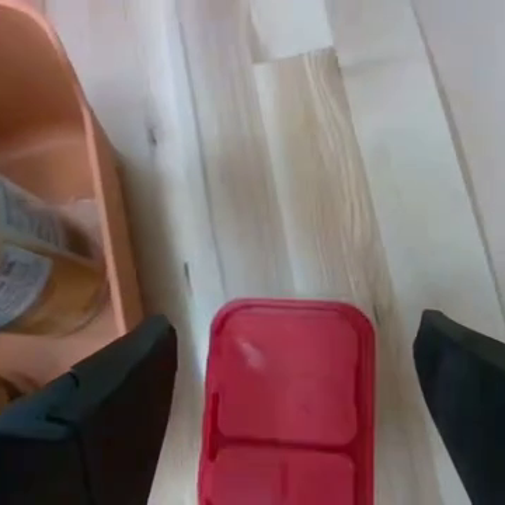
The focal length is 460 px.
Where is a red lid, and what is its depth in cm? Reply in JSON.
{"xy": [286, 443], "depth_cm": 11.8}
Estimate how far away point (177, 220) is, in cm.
22.8
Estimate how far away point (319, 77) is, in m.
0.236
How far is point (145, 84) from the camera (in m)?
0.247
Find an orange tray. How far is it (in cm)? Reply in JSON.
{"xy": [6, 107], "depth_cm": 21.8}
